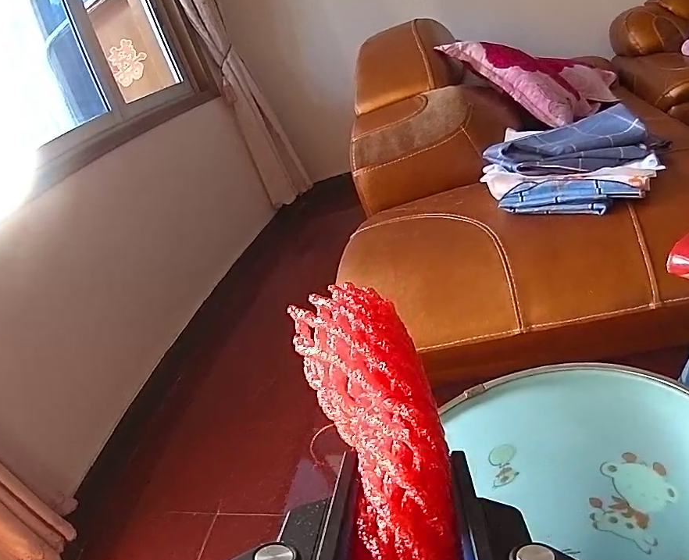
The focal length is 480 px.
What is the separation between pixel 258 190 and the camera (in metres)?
2.621

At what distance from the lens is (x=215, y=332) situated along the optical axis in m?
1.969

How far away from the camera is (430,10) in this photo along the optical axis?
2268 mm

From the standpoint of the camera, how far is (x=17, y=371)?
1.125m

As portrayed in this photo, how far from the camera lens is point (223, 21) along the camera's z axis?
2.485 metres

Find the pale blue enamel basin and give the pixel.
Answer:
(605, 429)

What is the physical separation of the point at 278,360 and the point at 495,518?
1553 mm

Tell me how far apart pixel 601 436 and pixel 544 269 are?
1.937 feet

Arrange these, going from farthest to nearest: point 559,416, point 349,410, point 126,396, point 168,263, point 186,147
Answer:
point 186,147
point 168,263
point 126,396
point 559,416
point 349,410

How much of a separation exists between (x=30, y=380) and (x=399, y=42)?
154.1cm

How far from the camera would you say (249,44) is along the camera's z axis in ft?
8.361

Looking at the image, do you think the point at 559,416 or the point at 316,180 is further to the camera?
the point at 316,180

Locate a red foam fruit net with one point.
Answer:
[383, 429]

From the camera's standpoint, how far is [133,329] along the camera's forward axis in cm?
160.9

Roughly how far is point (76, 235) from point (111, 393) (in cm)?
53.6

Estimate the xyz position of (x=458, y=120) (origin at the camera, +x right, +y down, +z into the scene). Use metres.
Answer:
(0.282, -0.419, 1.180)

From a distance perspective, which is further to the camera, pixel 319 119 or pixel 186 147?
pixel 319 119

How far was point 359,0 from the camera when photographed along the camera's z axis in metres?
2.318

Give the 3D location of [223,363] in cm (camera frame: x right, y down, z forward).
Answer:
(-45.2, 29.7, 172.4)
